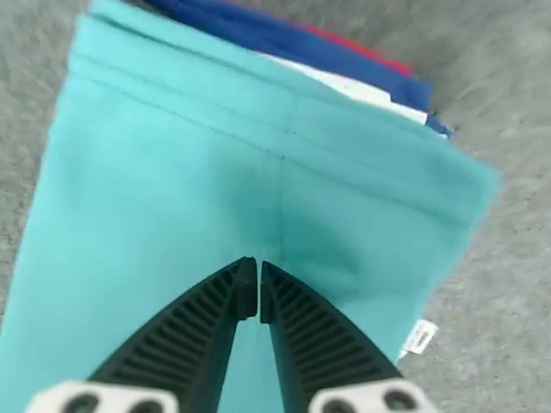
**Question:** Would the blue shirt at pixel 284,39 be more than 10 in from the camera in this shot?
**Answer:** No.

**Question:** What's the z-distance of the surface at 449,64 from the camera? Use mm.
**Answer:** About 217 mm.

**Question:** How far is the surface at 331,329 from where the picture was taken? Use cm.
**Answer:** Maybe 9.8 cm.

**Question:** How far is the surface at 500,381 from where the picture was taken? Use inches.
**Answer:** The camera is 10.4 in from the surface at 500,381.

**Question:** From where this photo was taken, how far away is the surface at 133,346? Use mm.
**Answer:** 89 mm from the camera.

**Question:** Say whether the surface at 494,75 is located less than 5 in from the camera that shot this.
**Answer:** No.

